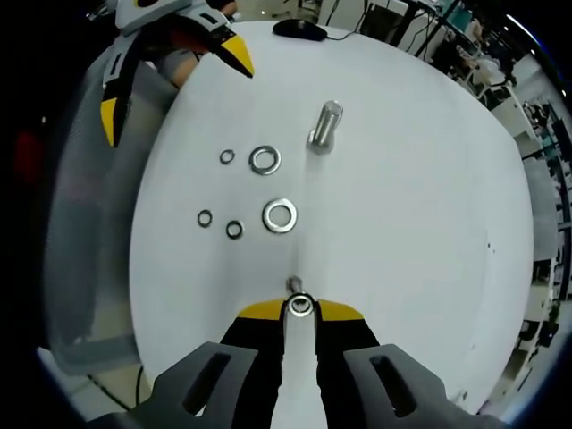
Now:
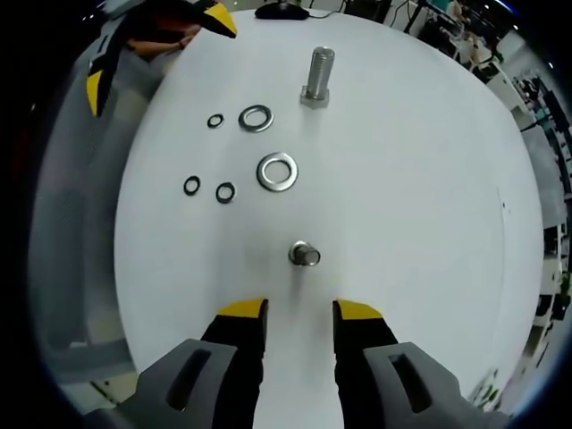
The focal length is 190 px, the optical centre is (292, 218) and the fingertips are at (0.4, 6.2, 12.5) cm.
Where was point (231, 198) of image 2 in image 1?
[239, 235]
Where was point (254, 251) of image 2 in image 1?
[255, 281]
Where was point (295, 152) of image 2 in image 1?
[297, 197]
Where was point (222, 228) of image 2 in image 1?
[229, 260]
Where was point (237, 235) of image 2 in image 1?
[242, 266]
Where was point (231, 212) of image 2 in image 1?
[238, 247]
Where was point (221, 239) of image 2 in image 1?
[228, 268]
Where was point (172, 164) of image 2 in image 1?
[186, 194]
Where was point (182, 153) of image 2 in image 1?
[195, 185]
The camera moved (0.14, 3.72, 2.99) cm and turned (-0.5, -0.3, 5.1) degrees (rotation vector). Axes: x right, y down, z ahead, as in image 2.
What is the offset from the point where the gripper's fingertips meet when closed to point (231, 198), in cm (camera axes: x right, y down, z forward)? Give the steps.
Match in image 1: (239, 235)
Lens distortion: small
Corrected for the turn = (239, 235) rotated by (0.5, 0.3, -5.1) degrees = (242, 238)
Disparity in y = 238 - 198 = 40 px
Pixels from centre = 238 - 218 = 20 px
Depth = (focal length * move down - pixels from centre * move ahead) / disparity = (190 * 3.72 - 20 * 2.99) / 40 = (706.8 - 59.8) / 40 = 647 / 40 = 16.2 cm
Right of the camera: about -5.4 cm
Down from the camera: about -1.8 cm
Offset = (right, down, depth) - fingertips = (-5.4, -1.8, 16.2) - (0.4, 6.2, 12.5) = (-5.8, -8.0, 3.7) cm
Between the fingers? no
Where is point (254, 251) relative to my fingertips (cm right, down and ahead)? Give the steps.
Match in image 1: (255, 281)
Lens distortion: too large to triangulate
Estimated depth: about 15.1 cm
Right of the camera: about -3.2 cm
Down from the camera: about 2.7 cm
Offset = (right, down, depth) - fingertips = (-3.2, 2.7, 15.1) - (0.4, 6.2, 12.5) = (-3.6, -3.5, 2.6) cm
Between the fingers? no
